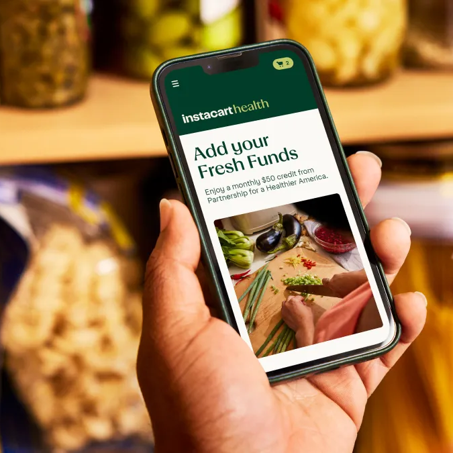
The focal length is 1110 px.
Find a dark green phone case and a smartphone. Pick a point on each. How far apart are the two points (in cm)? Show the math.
Dark green phone case: pixel (203, 233), depth ~ 47.3 cm
Smartphone: pixel (274, 207), depth ~ 48.0 cm
Offset in the image plane ~ 3.2 cm
Depth offset = 48.0 - 47.3 = 0.7 cm
Total distance = sqrt(offset in the image plane**2 + depth offset**2) = sqrt(3.2**2 + 0.7**2) = 3.3 cm
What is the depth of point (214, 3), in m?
0.64
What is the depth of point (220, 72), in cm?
48.7
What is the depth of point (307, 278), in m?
0.48
